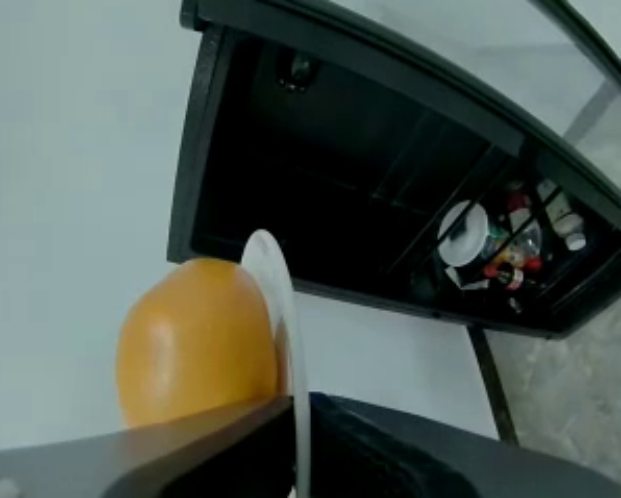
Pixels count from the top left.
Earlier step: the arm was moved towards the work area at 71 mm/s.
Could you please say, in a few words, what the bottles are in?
An open black container

Estimate the camera's range to the spot at pixel [188, 338]. Use a full sentence.
The z-distance from the camera to the spot at pixel [188, 338] is 10.3 cm.

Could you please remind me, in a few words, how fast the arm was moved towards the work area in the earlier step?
71 mm/s

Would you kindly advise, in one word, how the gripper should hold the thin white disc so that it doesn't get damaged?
Gently

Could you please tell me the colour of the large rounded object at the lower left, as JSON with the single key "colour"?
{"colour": "orange"}

What's nearer the camera in this picture, the point at [486, 405] or the spot at pixel [367, 171]? Use a full sentence.
From the camera's viewpoint, the closer of the point at [486, 405] and the spot at pixel [367, 171] is the spot at pixel [367, 171].

